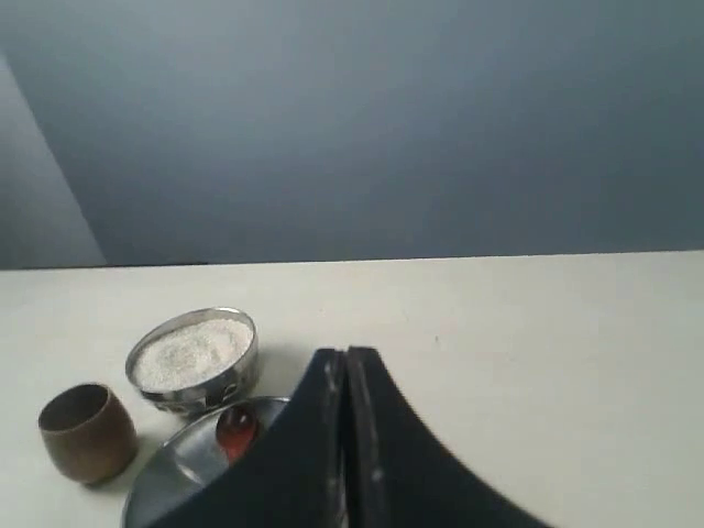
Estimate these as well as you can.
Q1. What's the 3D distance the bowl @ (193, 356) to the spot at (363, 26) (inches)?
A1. It's about 22.1 inches.

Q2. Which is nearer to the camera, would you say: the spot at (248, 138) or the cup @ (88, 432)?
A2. The closer one is the cup @ (88, 432).

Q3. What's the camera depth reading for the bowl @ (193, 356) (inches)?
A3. I'd say 22.8 inches.

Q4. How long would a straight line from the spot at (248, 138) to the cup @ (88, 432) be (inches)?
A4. About 25.3 inches, straight-line.

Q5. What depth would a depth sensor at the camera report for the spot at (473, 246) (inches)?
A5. Maybe 39.9 inches.

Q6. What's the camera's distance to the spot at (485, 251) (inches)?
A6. Somewhere near 39.8 inches.

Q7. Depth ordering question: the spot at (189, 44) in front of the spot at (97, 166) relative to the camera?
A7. Yes

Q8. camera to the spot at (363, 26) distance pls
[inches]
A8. Its depth is about 33.4 inches.

